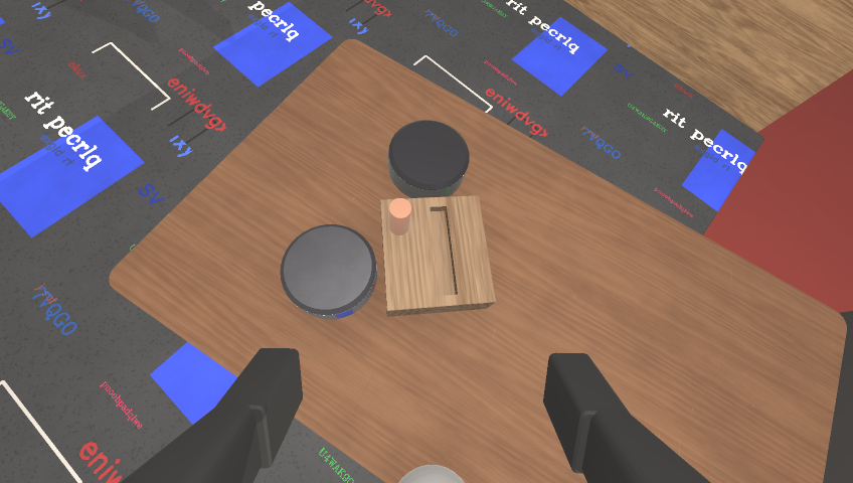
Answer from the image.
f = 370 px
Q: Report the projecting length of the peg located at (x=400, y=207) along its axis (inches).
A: 1.6 in.
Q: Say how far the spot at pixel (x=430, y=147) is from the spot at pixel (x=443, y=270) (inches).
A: 5.1 in.
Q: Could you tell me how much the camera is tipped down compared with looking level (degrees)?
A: 69 deg.
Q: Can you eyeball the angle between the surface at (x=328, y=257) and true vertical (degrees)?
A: 90 deg.
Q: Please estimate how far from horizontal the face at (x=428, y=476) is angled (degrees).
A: 65 deg.
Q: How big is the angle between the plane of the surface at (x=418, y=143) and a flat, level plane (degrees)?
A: 0 deg.
